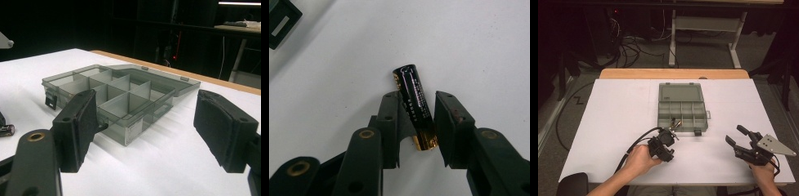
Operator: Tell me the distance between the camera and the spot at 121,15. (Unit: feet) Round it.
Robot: About 5 feet.
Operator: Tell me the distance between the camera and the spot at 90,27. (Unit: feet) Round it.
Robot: About 5 feet.
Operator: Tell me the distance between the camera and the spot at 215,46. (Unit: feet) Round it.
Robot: About 5 feet.
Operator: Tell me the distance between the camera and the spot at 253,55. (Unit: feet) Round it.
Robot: About 5 feet.
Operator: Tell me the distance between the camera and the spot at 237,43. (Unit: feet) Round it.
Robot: About 5 feet.
